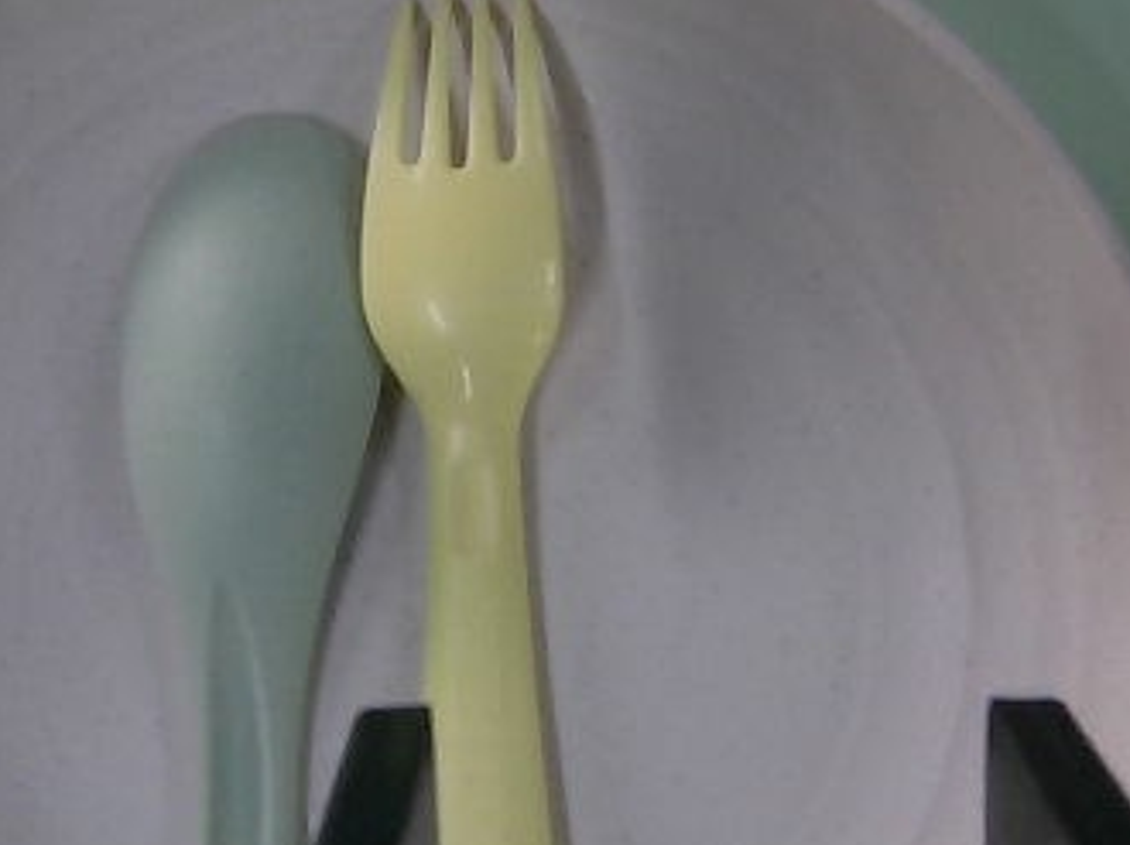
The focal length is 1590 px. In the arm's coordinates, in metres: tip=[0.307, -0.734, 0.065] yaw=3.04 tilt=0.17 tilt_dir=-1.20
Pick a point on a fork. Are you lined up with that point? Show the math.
Fork: pixel (463, 278)
Spot straight below the gripper: (714, 666)
Error right in the image: about -0.029 m
Error up in the image: about 0.052 m
Image right, in the arm's axes = (cos(yaw), sin(yaw)) = (cos(3.04), sin(3.04)) = (-0.995, 0.101)
Image up, in the arm's axes = (-sin(yaw), cos(yaw)) = (-0.101, -0.995)
Move = error right * image right + error up * image up = -0.029 * (-0.995, 0.101) + 0.052 * (-0.101, -0.995) = (0.024, -0.055) m
Goal = tip + move = (0.307, -0.734) + (0.024, -0.055) = (0.331, -0.789) m
Length of the move = sqrt(0.024^2 + (-0.055)^2) = 0.060 m
Lined up (within 0.02 m)? 0.060 >= 0.02, so no
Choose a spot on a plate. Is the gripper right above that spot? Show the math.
Plate: pixel (874, 470)
Spot straight below the gripper: (714, 666)
Error right in the image: about 0.023 m
Error up in the image: about 0.025 m
Image right, in the arm's axes = (cos(yaw), sin(yaw)) = (cos(3.04), sin(3.04)) = (-0.995, 0.101)
Image up, in the arm's axes = (-sin(yaw), cos(yaw)) = (-0.101, -0.995)
Move = error right * image right + error up * image up = 0.023 * (-0.995, 0.101) + 0.025 * (-0.101, -0.995) = (-0.025, -0.023) m
Goal = tip + move = (0.307, -0.734) + (-0.025, -0.023) = (0.282, -0.757) m
Length of the move = sqrt((-0.025)^2 + (-0.023)^2) = 0.034 m
Lined up (within 0.02 m)? 0.034 >= 0.02, so no
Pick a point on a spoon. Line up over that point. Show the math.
Spoon: pixel (251, 364)
Spot straight below the gripper: (714, 666)
Error right in the image: about -0.057 m
Error up in the image: about 0.042 m
Image right, in the arm's axes = (cos(yaw), sin(yaw)) = (cos(3.04), sin(3.04)) = (-0.995, 0.101)
Image up, in the arm's axes = (-sin(yaw), cos(yaw)) = (-0.101, -0.995)
Move = error right * image right + error up * image up = -0.057 * (-0.995, 0.101) + 0.042 * (-0.101, -0.995) = (0.052, -0.048) m
Goal = tip + move = (0.307, -0.734) + (0.052, -0.048) = (0.359, -0.782) m
Length of the move = sqrt(0.052^2 + (-0.048)^2) = 0.071 m
Lined up before moving (within 0.02 m)? 0.071 >= 0.02, so no
